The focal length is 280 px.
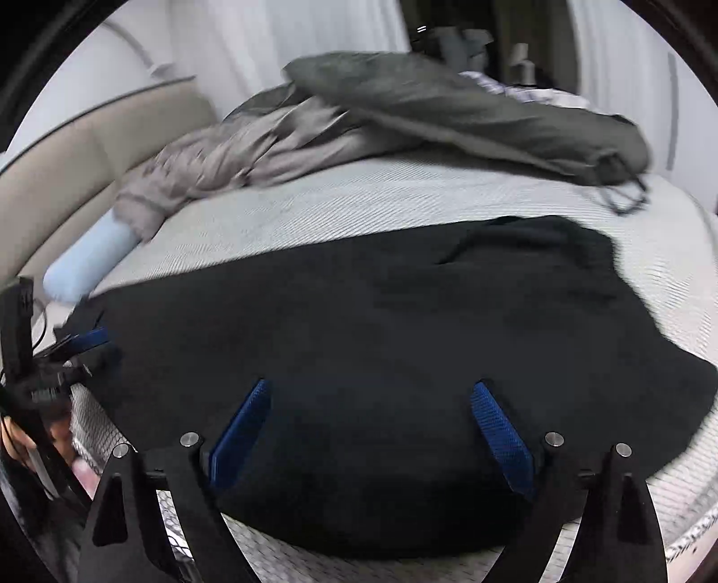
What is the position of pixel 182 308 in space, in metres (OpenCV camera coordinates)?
(-0.227, 0.008, 0.278)

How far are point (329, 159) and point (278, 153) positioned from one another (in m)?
0.14

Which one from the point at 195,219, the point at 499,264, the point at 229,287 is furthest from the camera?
the point at 195,219

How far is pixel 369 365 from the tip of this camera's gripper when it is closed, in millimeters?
46

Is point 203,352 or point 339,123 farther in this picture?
point 339,123

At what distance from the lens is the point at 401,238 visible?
0.899ft

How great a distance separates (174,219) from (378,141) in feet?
2.20

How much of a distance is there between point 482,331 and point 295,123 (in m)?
0.67

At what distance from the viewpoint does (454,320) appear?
0.610ft

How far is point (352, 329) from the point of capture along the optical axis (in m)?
0.20

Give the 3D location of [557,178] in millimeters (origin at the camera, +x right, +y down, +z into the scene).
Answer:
(364, -237, 389)

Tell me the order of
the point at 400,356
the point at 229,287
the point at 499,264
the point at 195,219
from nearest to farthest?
the point at 400,356
the point at 499,264
the point at 229,287
the point at 195,219

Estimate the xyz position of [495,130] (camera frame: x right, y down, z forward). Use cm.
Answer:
(23.6, -31.7, 39.0)

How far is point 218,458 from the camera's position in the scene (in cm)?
6.3

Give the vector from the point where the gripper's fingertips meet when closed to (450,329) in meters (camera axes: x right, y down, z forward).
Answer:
(0.056, -0.017, 0.051)

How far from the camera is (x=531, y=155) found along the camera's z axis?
39.0cm

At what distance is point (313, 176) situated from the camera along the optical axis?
1.979ft

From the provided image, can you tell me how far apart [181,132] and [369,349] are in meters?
2.03

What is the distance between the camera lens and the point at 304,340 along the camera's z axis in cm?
20.4

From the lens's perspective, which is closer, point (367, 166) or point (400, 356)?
point (400, 356)

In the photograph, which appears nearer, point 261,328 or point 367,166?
point 261,328

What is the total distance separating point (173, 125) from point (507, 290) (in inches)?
80.46

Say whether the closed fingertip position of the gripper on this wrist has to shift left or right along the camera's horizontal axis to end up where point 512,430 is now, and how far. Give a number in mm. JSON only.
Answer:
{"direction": "right", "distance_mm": 48}

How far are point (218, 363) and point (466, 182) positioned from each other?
1.481 ft

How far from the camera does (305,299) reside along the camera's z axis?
0.24 m

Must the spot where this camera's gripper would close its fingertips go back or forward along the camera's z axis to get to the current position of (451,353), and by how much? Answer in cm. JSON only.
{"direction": "forward", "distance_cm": 3.8}

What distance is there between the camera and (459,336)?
17.5 centimetres
